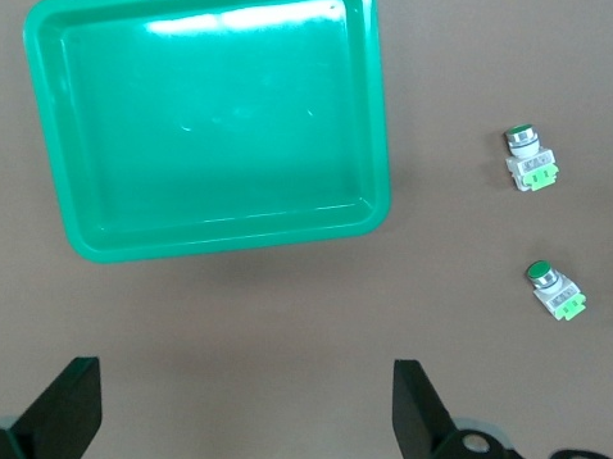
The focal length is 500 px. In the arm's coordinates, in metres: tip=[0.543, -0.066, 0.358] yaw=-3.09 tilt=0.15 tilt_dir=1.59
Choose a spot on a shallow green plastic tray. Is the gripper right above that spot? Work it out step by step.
Shallow green plastic tray: pixel (212, 107)
Where the gripper would land: (270, 158)
Offset right in the image ≈ -0.058 m
Offset up in the image ≈ 0.054 m
Image right, in the arm's axes = (cos(yaw), sin(yaw)) = (cos(-3.09), sin(-3.09)) = (-0.999, -0.052)
Image up, in the arm's axes = (-sin(yaw), cos(yaw)) = (0.052, -0.999)
Move = offset right * image right + offset up * image up = -0.058 * (-0.999, -0.052) + 0.054 * (0.052, -0.999) = (0.061, -0.051) m
Target = tip + move = (0.543, -0.066) + (0.061, -0.051) = (0.604, -0.117) m
Distance to move = sqrt(0.061^2 + (-0.051)^2) = 0.080 m
Lined up (within 0.02 m)? 0.080 >= 0.02, so no
